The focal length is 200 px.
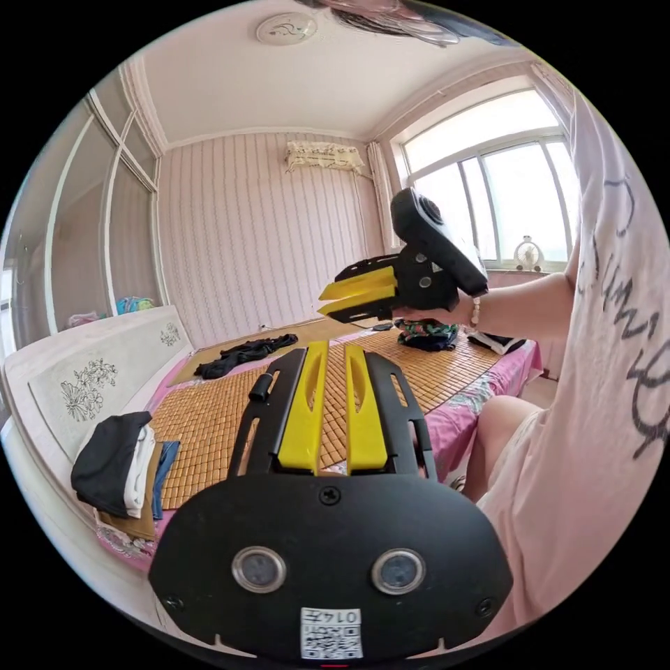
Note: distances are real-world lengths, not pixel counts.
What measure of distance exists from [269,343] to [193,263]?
1602 mm

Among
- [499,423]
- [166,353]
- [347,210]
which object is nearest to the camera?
[499,423]

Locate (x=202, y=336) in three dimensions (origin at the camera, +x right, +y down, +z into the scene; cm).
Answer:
(-182.6, -5.8, 226.7)

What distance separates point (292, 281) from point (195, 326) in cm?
148.2

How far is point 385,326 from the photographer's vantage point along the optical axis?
1.857 metres

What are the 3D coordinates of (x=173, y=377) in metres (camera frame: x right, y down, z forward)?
(-1.537, 0.335, 1.422)

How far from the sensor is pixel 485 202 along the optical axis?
158.7 centimetres

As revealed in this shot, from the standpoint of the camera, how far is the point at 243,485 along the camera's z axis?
1.81 inches

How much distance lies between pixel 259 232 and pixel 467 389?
2795 mm

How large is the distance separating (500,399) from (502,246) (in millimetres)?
2054

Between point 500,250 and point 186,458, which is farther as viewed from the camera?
point 500,250

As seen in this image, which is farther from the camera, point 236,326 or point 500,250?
point 236,326

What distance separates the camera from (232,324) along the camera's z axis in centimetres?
241.5

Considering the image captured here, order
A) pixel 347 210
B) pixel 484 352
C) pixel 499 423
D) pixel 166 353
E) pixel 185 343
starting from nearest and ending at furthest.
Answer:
pixel 499 423 < pixel 484 352 < pixel 166 353 < pixel 185 343 < pixel 347 210

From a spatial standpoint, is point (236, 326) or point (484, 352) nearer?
point (484, 352)

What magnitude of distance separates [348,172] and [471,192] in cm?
199.2

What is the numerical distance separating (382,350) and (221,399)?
3.650ft

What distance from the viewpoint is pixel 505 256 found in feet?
5.339

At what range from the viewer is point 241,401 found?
97.9cm

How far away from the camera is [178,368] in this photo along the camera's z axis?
161.1cm

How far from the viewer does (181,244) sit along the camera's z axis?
1880 mm

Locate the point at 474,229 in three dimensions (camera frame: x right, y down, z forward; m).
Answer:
(1.685, -1.382, 1.845)

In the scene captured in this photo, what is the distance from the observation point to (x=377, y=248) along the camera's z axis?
3.034 metres
